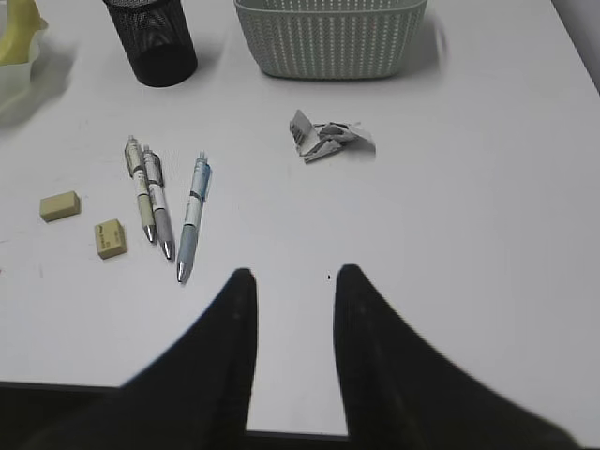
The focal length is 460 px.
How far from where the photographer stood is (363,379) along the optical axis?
3.41 inches

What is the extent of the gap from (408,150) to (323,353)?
0.212m

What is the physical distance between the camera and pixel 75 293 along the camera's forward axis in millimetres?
373

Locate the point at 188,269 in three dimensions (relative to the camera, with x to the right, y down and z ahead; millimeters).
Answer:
(-92, 50, 376)

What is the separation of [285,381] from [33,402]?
0.177m

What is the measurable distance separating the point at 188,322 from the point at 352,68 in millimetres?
311

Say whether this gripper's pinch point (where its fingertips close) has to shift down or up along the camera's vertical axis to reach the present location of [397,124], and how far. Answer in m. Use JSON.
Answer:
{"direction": "up", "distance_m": 0.110}

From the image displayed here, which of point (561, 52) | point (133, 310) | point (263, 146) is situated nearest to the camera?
point (133, 310)

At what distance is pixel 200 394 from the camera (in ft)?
0.219

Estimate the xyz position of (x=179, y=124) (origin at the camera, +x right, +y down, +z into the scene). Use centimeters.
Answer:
(-12.9, -8.8, 48.7)

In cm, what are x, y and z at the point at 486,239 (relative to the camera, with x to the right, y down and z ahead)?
(14.9, 2.6, 37.3)

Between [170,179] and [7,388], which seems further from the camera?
[170,179]

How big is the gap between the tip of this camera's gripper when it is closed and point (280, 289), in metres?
0.243

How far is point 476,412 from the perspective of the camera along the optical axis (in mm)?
62

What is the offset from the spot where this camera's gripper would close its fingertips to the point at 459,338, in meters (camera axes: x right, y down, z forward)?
(0.113, 0.067, 0.206)

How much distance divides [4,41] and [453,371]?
1.882ft

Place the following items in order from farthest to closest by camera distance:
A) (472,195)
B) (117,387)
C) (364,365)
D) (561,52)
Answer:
1. (561,52)
2. (472,195)
3. (117,387)
4. (364,365)

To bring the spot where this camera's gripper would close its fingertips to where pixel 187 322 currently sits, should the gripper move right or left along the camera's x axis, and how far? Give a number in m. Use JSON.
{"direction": "left", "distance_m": 0.086}

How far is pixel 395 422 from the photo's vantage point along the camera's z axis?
0.204 ft

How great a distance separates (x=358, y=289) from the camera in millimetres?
103

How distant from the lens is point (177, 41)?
504mm

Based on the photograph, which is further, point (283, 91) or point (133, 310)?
point (283, 91)

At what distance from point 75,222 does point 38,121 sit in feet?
0.528

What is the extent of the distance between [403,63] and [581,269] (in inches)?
11.32

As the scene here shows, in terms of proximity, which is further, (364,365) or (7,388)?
(7,388)

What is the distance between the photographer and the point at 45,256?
15.61 inches

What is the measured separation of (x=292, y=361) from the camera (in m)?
0.326
